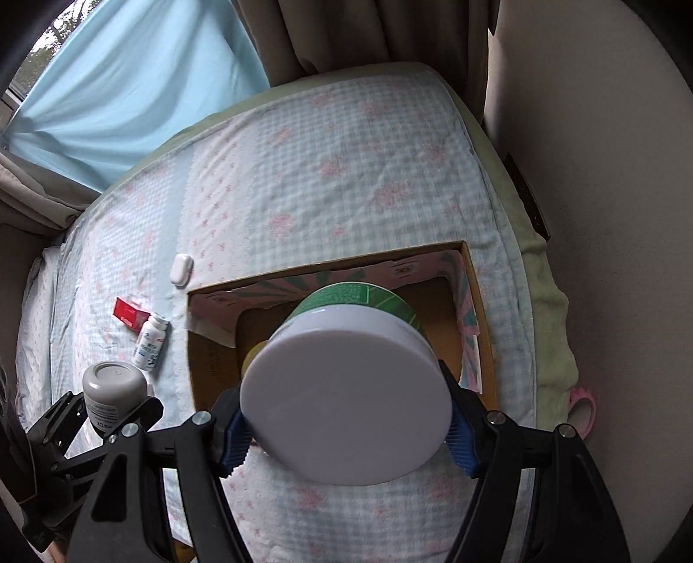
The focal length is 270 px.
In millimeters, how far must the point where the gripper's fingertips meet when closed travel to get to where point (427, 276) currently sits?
201

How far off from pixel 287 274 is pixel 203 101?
88.7 centimetres

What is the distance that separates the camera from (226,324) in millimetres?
336

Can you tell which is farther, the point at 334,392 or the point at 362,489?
the point at 362,489

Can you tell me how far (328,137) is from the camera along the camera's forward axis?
410mm

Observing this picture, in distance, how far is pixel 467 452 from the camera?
0.066 metres

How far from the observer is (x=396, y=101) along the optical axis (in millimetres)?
397

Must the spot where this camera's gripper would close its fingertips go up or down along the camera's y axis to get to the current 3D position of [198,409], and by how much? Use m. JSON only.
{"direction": "down", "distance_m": 0.096}

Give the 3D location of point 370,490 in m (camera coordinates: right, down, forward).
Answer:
(0.030, 0.250, 0.275)

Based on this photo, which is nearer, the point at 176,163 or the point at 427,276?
the point at 427,276

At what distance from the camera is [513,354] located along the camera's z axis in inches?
10.73

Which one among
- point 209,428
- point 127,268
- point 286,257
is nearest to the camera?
point 209,428

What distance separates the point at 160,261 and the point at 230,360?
0.298 m

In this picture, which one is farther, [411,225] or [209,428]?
[411,225]

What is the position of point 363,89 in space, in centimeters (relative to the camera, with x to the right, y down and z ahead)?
(3.2, -41.7, 41.8)

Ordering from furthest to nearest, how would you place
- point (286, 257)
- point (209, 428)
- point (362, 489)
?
point (286, 257), point (362, 489), point (209, 428)

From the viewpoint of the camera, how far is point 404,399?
2.92 inches

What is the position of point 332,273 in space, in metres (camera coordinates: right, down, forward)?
(-0.015, -0.022, 0.264)

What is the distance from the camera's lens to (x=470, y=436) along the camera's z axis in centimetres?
6.7

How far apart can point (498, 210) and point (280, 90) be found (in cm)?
55.7

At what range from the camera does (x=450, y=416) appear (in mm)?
75

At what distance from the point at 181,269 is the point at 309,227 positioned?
24.9 cm

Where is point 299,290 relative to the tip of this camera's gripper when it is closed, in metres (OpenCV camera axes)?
(-0.057, -0.043, 0.180)

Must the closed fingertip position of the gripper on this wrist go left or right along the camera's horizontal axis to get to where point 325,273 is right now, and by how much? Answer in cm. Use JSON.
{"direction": "left", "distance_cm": 2.3}

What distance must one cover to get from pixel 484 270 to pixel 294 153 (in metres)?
0.367

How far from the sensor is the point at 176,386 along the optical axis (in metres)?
0.378

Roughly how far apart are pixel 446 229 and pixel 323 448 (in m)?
0.318
